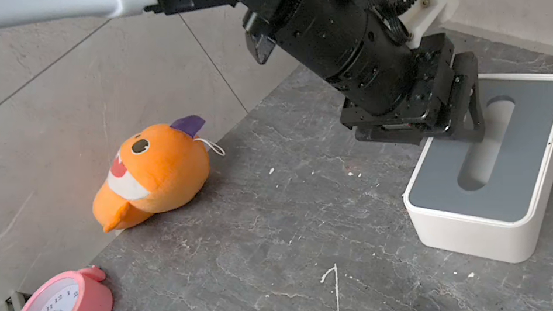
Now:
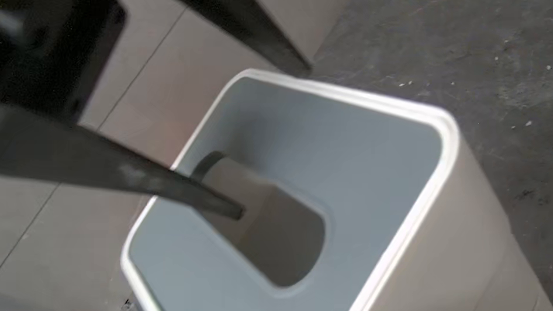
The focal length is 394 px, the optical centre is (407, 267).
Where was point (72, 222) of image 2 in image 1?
out of view
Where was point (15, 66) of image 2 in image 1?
moved
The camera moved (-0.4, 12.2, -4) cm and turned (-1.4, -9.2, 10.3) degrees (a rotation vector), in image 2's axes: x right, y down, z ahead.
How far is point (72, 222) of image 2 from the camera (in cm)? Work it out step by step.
Match in image 1: out of view, so can't triangulate
Depth ~ 63.0 cm
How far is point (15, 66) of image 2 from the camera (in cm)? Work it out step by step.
Match in image 1: it moved, so can't triangulate
Depth ~ 11.9 cm
